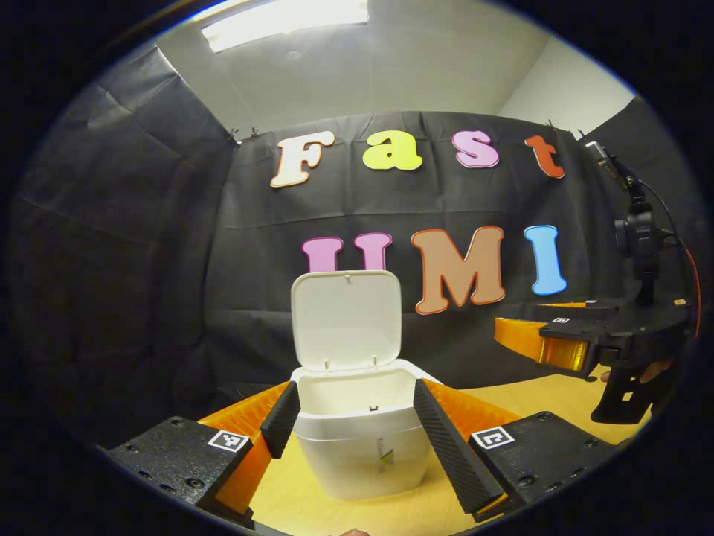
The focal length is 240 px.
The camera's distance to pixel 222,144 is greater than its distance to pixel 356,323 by 404 millimetres.
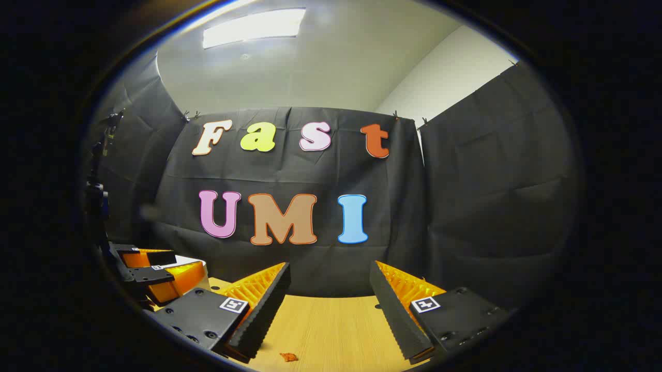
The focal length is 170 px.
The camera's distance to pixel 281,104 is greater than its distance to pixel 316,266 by 1421 millimetres.
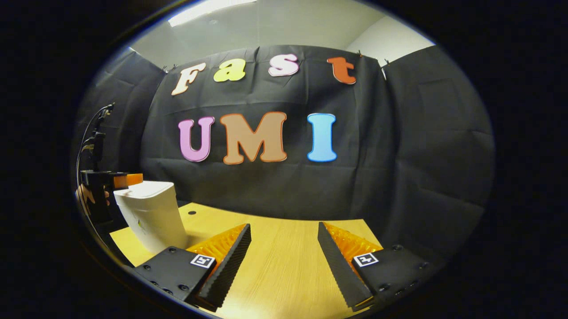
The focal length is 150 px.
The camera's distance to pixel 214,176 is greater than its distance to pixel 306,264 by 417 millimetres.
